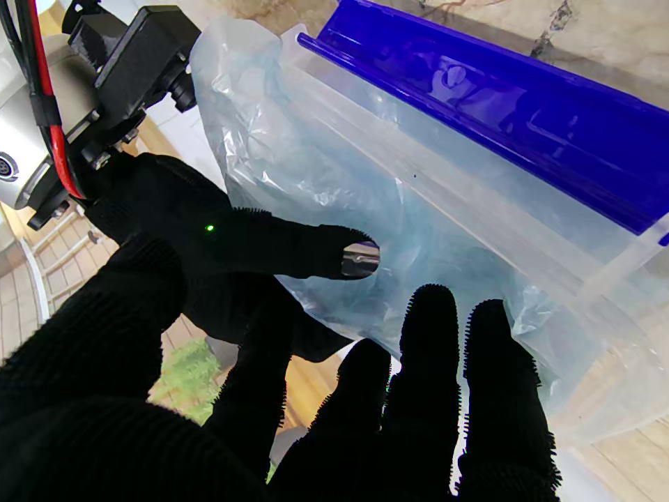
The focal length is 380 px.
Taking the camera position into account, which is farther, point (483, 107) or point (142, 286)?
point (483, 107)

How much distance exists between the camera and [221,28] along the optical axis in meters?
0.150

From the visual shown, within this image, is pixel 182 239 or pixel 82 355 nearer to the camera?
pixel 82 355

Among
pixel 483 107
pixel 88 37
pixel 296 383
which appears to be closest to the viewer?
pixel 483 107

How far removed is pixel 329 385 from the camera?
44.5cm

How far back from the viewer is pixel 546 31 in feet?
0.440

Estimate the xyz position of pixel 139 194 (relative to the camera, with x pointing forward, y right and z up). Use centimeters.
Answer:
(16.6, -8.8, 2.5)

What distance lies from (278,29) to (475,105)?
255mm

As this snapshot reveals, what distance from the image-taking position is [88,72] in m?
0.146

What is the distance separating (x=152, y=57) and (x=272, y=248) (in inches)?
3.34

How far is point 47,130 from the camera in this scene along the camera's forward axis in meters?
0.136

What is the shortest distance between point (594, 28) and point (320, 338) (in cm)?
15.8

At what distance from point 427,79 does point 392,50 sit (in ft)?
0.073

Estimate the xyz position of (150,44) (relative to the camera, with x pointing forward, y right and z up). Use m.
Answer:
(0.137, -0.068, 0.076)

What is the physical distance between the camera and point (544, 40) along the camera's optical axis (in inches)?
5.38

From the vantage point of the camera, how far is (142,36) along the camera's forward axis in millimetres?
136

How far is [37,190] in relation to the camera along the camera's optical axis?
151mm

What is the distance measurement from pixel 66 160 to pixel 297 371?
1.226 feet

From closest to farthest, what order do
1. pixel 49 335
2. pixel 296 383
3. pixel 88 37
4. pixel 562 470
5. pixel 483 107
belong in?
1. pixel 49 335
2. pixel 483 107
3. pixel 88 37
4. pixel 562 470
5. pixel 296 383

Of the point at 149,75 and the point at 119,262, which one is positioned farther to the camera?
the point at 149,75

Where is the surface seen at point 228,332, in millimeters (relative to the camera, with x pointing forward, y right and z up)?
(192, -55, -42)

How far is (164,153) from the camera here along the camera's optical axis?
68.6 centimetres

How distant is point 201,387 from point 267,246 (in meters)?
0.379
